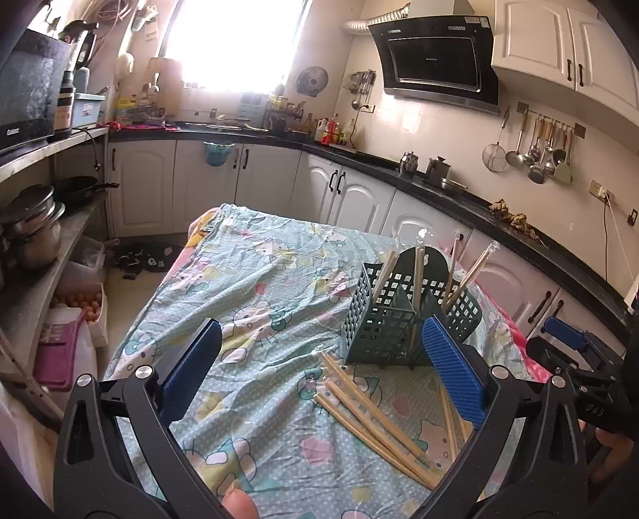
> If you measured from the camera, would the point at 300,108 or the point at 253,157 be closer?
Looks like the point at 253,157.
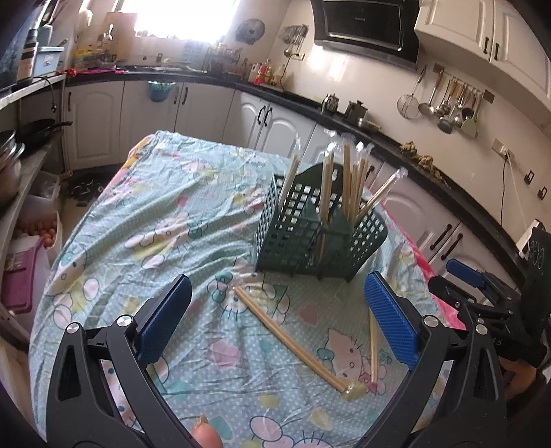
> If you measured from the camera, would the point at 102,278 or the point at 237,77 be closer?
Looks like the point at 102,278.
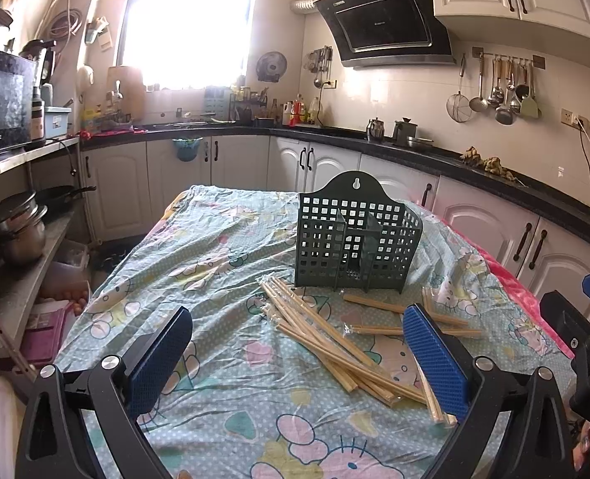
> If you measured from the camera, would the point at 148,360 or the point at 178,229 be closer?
Looks like the point at 148,360.
